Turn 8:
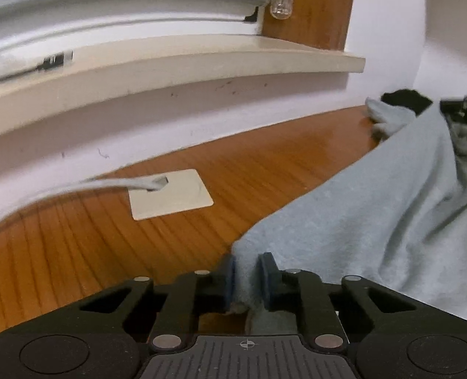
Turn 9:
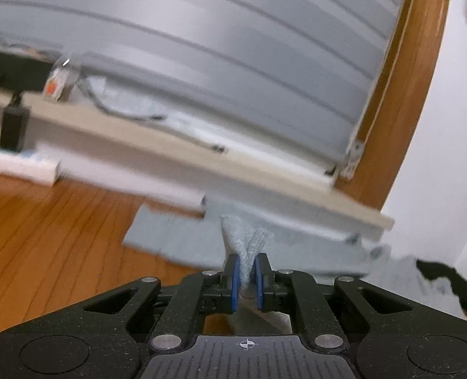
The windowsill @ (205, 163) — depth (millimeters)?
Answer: 423 millimetres.
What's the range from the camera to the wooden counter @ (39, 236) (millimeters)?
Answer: 237 millimetres.
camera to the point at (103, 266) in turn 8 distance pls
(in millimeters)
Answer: 170 millimetres.
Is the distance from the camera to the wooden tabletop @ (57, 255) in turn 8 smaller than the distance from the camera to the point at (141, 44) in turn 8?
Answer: Yep.
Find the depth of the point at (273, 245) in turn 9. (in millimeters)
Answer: 438 millimetres.
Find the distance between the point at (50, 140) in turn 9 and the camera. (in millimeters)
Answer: 383 millimetres.
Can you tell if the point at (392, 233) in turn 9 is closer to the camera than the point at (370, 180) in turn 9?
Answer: Nope.
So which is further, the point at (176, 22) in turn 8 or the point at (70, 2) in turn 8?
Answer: The point at (176, 22) in turn 8.
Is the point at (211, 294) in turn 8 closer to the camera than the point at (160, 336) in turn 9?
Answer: Nope.
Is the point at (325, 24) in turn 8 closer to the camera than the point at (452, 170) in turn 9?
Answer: Yep.
